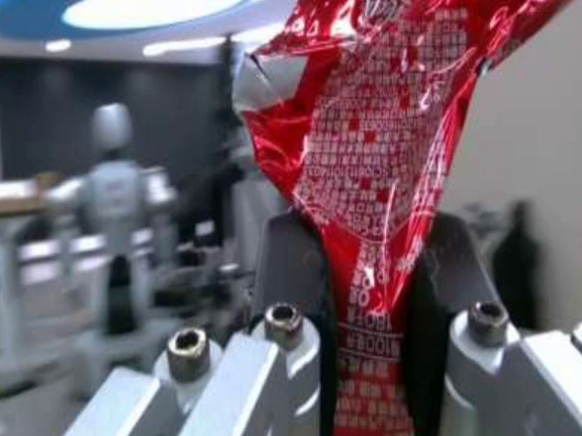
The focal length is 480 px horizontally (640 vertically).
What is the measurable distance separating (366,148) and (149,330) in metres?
2.424

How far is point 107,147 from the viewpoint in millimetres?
2481

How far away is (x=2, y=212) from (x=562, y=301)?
267.9 centimetres

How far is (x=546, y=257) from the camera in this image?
1.818 meters

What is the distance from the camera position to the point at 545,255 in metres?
1.824

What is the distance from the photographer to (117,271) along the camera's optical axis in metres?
2.379

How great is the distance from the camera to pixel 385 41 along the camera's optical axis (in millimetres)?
114

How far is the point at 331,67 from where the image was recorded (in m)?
0.119

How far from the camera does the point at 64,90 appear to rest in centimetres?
592.4

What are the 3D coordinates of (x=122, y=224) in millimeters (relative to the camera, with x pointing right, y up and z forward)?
(-837, -24, 2434)

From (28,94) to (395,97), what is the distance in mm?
6639

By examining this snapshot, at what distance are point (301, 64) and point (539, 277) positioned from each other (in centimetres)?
196.1

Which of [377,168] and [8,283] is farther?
[8,283]

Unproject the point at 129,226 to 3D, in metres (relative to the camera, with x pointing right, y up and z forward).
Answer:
(-0.806, -0.031, 2.445)

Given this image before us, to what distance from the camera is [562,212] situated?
5.739ft

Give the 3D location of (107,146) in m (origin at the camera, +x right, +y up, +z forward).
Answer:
(-0.929, 0.274, 2.481)

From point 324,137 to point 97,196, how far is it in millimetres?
2496

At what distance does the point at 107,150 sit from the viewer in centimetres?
248.2

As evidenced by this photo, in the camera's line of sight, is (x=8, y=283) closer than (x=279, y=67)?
No

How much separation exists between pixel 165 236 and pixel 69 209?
475 millimetres
